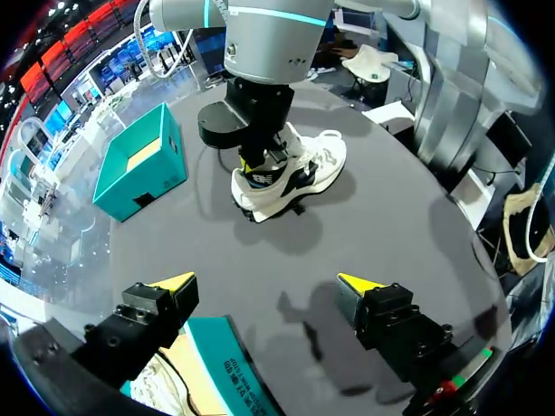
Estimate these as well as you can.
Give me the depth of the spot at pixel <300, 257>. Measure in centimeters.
roughly 36.5 centimeters
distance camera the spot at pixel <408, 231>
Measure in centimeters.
roughly 34.6 centimeters
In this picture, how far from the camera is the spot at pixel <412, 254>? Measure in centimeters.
roughly 32.0 centimeters
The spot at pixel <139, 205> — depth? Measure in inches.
roughly 19.1 inches
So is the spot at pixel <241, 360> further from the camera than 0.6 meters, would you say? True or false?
false
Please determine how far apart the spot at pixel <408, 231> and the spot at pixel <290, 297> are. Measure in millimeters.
roughly 288 millimeters
